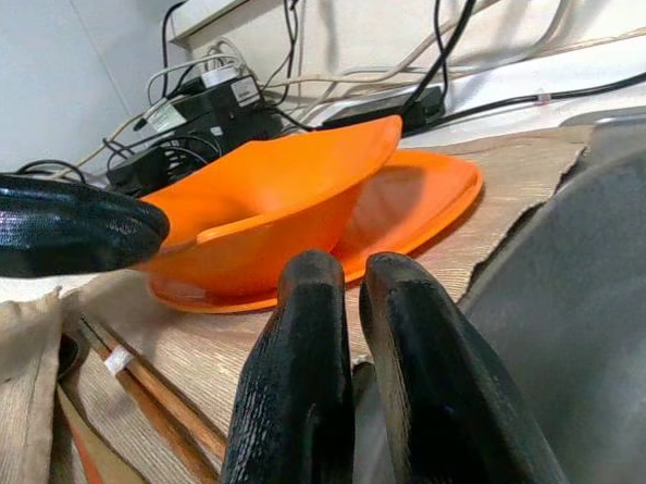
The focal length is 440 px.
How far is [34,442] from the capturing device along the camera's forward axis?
7.29 inches

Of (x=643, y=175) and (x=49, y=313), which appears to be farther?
(x=49, y=313)

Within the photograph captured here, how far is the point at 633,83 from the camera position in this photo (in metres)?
0.34

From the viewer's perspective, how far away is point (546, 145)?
279mm

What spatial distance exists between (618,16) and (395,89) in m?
0.21

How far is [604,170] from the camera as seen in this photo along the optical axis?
0.26 meters

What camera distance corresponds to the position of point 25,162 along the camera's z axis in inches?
25.66

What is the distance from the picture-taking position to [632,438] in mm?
276

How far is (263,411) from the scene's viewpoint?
60 millimetres

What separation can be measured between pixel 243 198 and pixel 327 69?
316 mm

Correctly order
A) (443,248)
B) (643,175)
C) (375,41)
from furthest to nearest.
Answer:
(375,41) → (643,175) → (443,248)

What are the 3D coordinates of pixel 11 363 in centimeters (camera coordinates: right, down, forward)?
(-18.3, 7.2, 25.4)

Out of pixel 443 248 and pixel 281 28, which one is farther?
pixel 281 28

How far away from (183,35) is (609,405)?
2.532 ft

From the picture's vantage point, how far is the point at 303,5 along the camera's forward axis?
54.5 cm

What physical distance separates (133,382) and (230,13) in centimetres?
60.6

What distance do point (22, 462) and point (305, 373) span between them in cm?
17.8

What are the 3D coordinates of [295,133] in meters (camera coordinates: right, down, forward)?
(-0.040, -0.156, 0.624)

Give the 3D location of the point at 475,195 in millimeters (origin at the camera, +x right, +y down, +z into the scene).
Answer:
(82, -25, 235)

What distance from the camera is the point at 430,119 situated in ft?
1.43

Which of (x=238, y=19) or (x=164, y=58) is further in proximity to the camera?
(x=164, y=58)

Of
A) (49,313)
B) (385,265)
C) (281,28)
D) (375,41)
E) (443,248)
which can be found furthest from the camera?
(281,28)

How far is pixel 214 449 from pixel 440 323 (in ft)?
0.38
